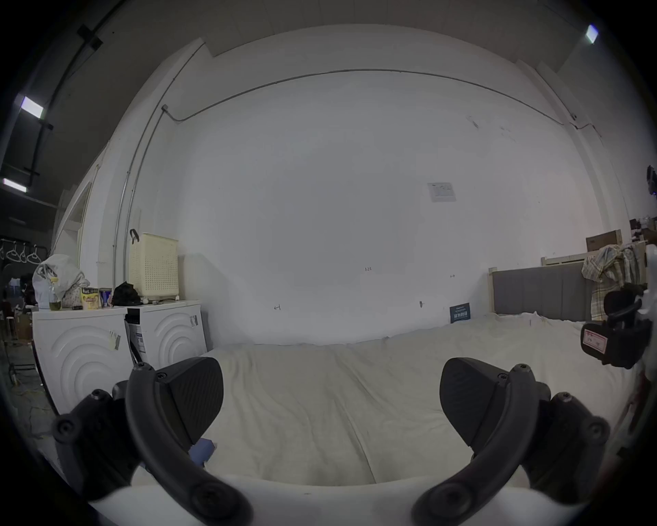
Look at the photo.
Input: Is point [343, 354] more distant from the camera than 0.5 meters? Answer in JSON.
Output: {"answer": true}
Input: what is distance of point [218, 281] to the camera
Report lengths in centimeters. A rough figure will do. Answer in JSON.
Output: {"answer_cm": 135}
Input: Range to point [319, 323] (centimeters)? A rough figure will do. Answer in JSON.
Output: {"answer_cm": 124}
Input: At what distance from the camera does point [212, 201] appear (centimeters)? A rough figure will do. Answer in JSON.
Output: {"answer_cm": 143}
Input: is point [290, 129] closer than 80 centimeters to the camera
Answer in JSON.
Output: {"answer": false}
